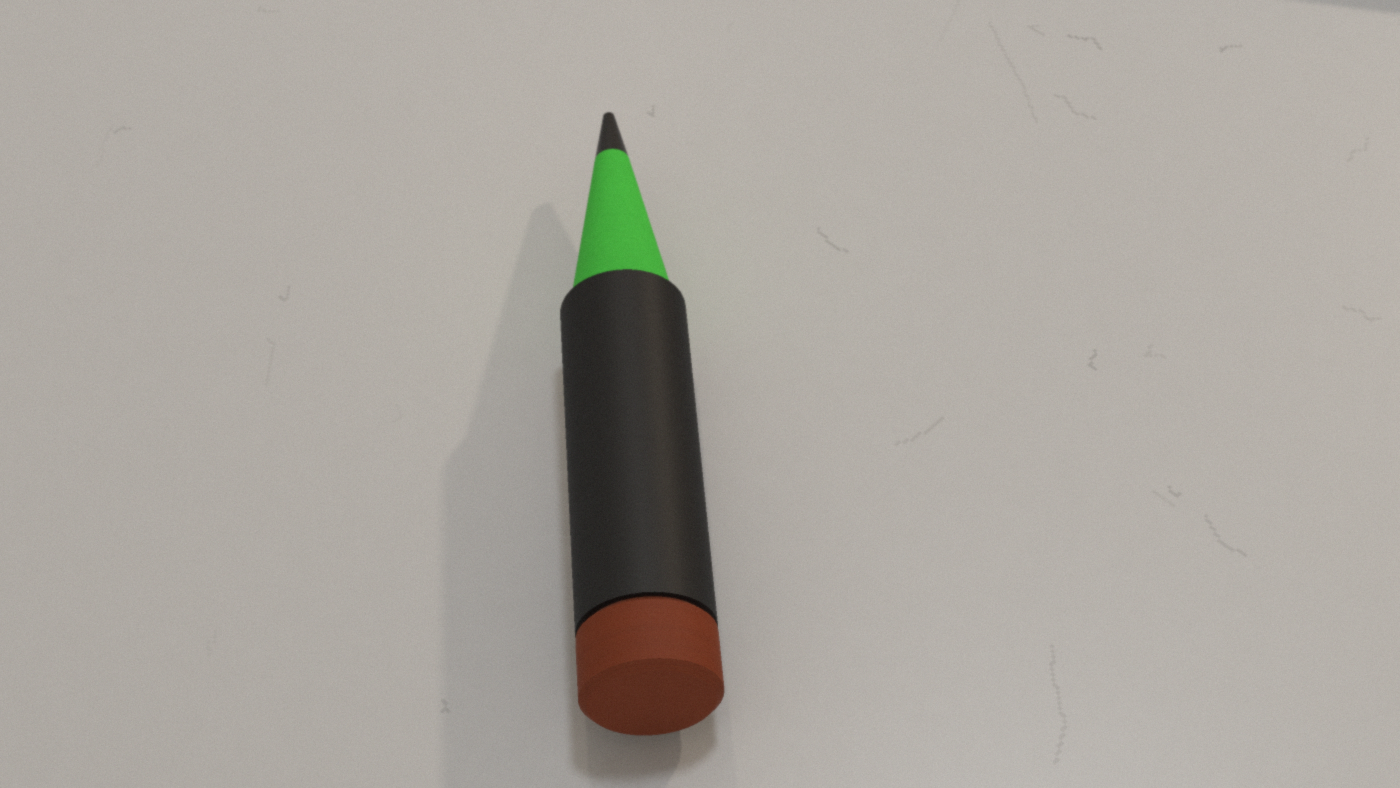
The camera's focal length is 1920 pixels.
Guess how far the marker at x=634, y=473 is from the lens.
1) 159 millimeters
2) 239 millimeters
2)
The spot at x=711, y=653 is how far from the camera?
1) 227 millimeters
2) 120 millimeters
1)
Estimate how far from the lens the spot at x=648, y=394 is.
1) 247 millimeters
2) 117 millimeters
3) 56 millimeters
1)
Figure out the depth difference between the spot at x=624, y=122 and the closer spot at x=620, y=333
1) 24 millimeters
2) 12 millimeters
3) 50 millimeters
3)
Find the depth of the spot at x=566, y=169.
1) 297 millimeters
2) 522 millimeters
1)
